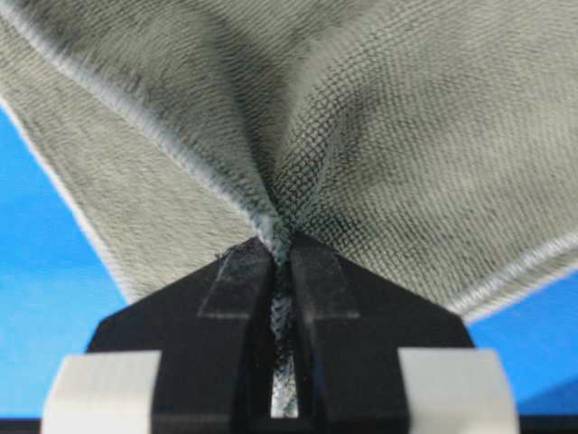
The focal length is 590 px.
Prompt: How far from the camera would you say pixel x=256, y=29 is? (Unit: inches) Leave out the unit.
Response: 7.3

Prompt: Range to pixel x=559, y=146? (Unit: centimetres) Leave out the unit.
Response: 19.1

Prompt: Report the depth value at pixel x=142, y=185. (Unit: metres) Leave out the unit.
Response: 0.202

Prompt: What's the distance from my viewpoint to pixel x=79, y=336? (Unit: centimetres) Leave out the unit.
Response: 23.8

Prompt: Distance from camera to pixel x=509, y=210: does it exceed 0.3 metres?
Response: no

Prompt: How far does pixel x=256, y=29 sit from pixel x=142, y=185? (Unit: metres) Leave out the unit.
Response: 0.065

